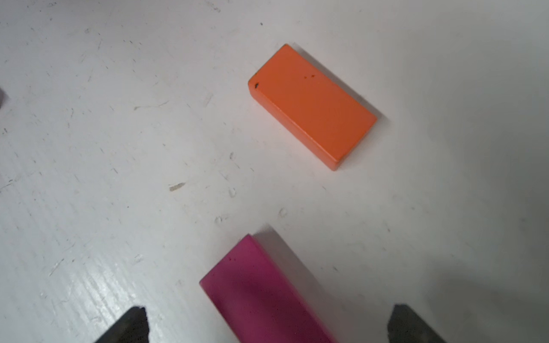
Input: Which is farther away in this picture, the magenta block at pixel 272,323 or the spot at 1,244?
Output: the spot at 1,244
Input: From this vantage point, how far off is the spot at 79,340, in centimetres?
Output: 13.7 centimetres
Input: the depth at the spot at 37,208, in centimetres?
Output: 15.2 centimetres
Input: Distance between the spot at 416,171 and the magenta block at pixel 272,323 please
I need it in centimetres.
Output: 9.3 centimetres
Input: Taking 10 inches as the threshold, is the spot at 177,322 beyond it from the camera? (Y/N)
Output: N
